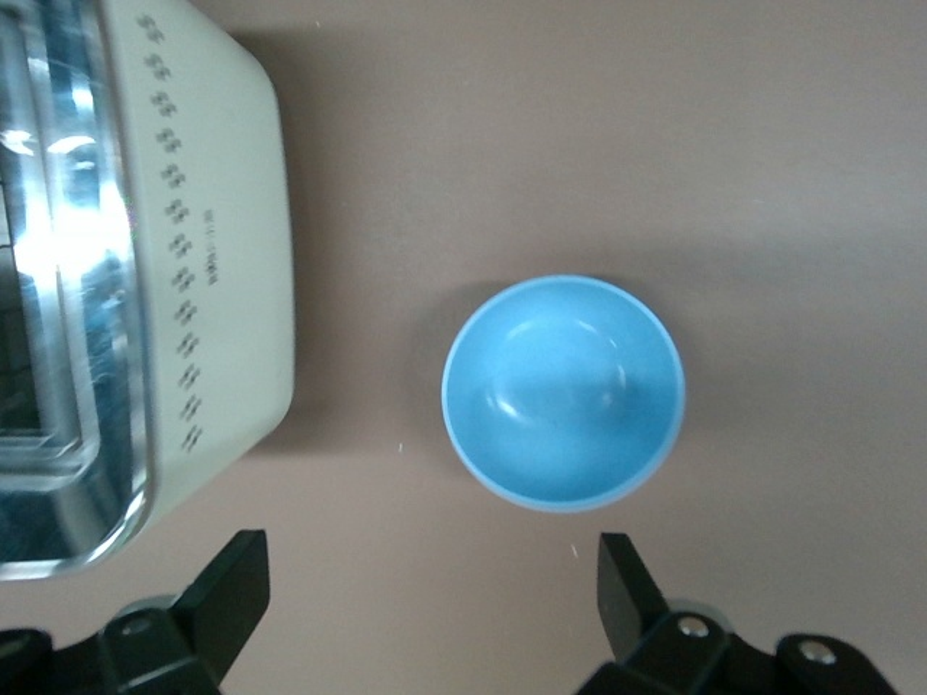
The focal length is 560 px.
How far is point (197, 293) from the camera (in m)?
0.23
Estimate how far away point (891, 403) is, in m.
0.36
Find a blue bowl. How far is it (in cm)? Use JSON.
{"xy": [565, 382], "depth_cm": 35.1}
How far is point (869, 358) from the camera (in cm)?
35.3
